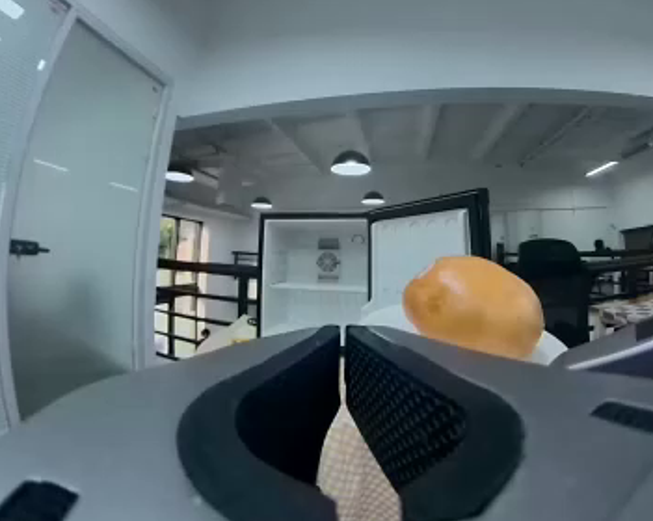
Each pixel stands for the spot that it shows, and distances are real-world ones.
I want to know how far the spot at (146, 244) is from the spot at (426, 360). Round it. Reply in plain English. Straight-line distance, the spot at (146, 244) to the spot at (426, 360): 2.2 metres.
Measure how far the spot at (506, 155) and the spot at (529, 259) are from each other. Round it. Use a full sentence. The segment joining the spot at (506, 155) and the spot at (529, 259) has a length of 4.1 metres.
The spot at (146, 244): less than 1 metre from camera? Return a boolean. false
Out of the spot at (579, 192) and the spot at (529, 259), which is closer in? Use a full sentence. Of the spot at (529, 259) and the spot at (579, 192), the one nearer the lens is the spot at (529, 259).
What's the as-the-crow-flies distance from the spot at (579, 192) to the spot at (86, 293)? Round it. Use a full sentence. The vector from the spot at (579, 192) to the spot at (86, 293) has a length of 6.5 metres.
